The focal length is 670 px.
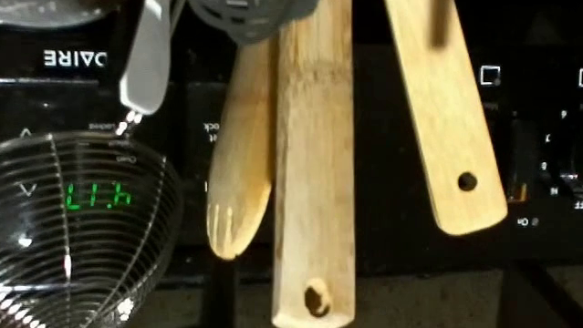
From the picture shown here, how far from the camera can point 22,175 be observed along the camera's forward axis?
1.118 ft

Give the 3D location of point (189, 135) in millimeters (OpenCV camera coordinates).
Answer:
(-57, -16, 370)

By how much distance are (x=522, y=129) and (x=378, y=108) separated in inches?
3.80

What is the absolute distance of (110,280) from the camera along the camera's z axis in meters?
0.36

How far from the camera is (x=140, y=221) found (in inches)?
14.34

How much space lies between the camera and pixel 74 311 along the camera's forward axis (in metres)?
0.36

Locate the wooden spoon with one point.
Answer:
(314, 192)

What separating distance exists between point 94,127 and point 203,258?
3.70 inches

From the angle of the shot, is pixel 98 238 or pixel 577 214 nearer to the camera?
pixel 98 238

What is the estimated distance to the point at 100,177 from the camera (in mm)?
355

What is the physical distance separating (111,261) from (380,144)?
17.1cm

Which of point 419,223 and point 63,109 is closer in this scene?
point 63,109

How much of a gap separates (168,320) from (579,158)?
0.29 m

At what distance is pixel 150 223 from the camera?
14.39 inches

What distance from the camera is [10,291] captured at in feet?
1.12

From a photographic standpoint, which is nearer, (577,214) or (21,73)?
(21,73)

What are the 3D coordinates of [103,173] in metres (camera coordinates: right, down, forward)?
(-0.101, 0.005, 0.356)

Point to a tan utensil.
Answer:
[244, 157]

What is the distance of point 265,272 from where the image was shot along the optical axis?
1.272 feet
